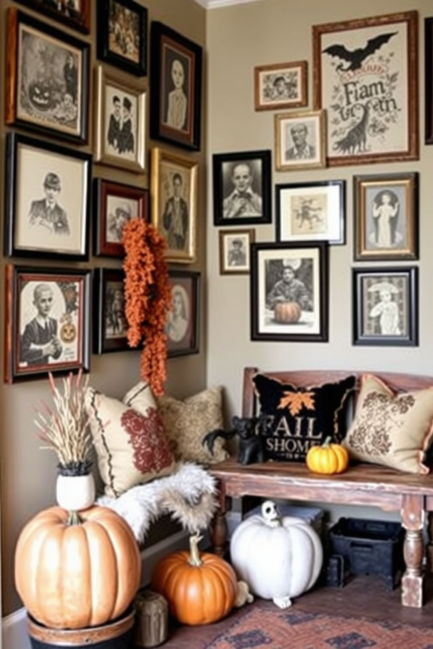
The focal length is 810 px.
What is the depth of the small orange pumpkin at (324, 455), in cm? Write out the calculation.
Endpoints: (306, 456), (348, 456)
Real span ≈ 19.4 cm
Span in pixels = 348 - 306 = 42 px
Depth = focal length * real span / span in pixels = 810 * 19.4 / 42 = 374.1 cm
